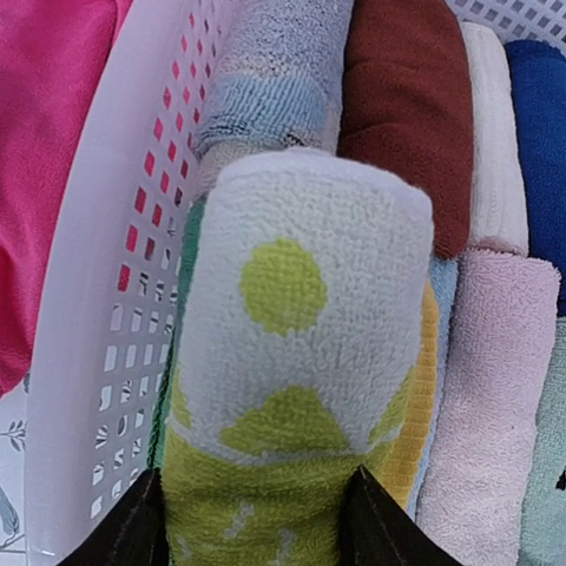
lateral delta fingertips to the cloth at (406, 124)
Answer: 6.0 centimetres right
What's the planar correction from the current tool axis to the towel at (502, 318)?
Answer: 9.7 centimetres right, 1.8 centimetres up
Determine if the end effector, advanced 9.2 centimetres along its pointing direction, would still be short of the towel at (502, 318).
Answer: No
